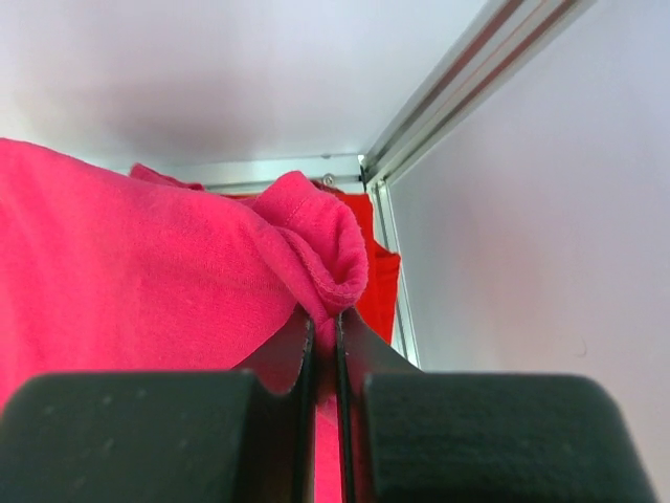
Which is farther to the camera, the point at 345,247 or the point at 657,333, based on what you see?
the point at 657,333

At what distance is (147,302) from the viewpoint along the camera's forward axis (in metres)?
0.152

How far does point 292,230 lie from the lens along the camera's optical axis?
0.465 feet

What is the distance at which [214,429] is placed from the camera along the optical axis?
31mm

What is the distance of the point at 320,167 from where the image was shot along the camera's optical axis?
1.362ft

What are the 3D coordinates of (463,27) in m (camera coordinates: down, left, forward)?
(-0.136, -0.081, 0.246)

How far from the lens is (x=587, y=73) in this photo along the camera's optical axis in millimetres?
202

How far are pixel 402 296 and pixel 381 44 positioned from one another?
0.253 meters

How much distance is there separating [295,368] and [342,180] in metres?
0.354

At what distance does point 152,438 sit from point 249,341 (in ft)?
0.380

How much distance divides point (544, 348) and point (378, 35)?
0.218 m

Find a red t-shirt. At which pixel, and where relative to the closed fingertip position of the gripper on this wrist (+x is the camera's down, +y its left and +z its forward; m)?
(379, 272), offset (-0.001, -0.043, 0.197)

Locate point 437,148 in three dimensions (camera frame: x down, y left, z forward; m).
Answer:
(-0.086, -0.090, 0.343)

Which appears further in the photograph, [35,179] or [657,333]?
[657,333]

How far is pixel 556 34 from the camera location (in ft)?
0.704

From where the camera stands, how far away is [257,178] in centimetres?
39.5

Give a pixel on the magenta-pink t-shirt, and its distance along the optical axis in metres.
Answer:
(157, 272), 0.151 metres

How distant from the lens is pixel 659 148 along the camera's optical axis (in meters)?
0.174
